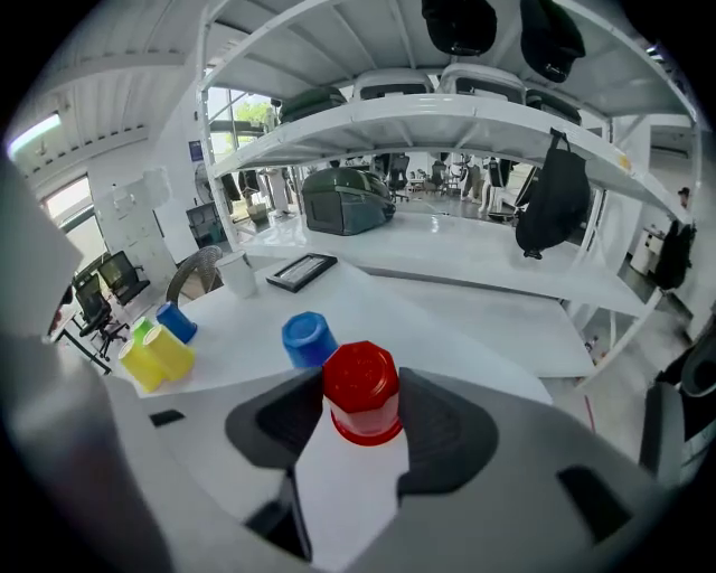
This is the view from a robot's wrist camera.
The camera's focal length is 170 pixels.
Input: How much distance separates the camera from pixel (460,195)?
Options: 5.554 m | 3.641 m
Output: 3.641 m
Input: How much distance separates the camera from the red cup at (363,391)?
Options: 0.138 m | 0.096 m
Output: 0.096 m
Input: How much distance separates the camera from pixel (266,285)?
Options: 0.379 m | 0.629 m | 1.044 m | 1.734 m
Output: 0.379 m
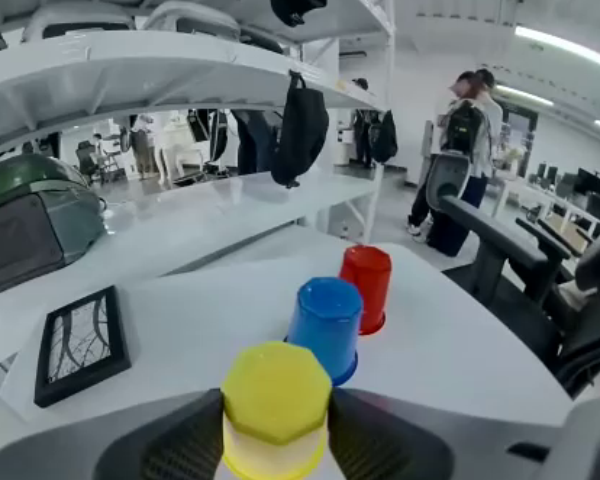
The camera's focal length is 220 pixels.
Input: How much distance separates the camera from pixel (180,200)?
Options: 0.208 m | 0.385 m | 0.711 m | 1.313 m
Output: 0.711 m
Input: How much distance separates the camera from the upside-down yellow cup at (274,411)?
Options: 0.036 m | 0.072 m | 0.018 m | 0.144 m
Output: 0.072 m
Input: How much distance separates the camera from pixel (335,284)?
Options: 0.440 m | 0.102 m | 0.271 m | 0.166 m
Output: 0.166 m
